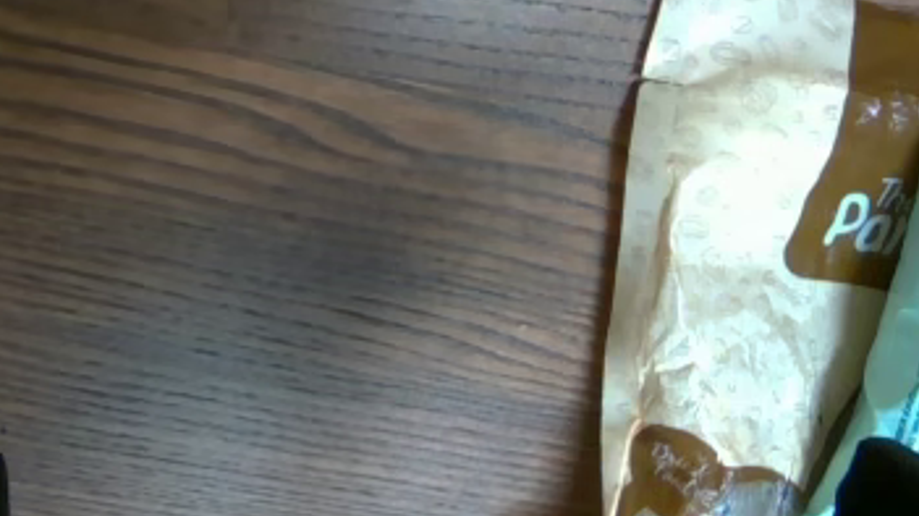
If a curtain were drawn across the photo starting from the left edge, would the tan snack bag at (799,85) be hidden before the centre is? no
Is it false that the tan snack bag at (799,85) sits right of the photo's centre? no
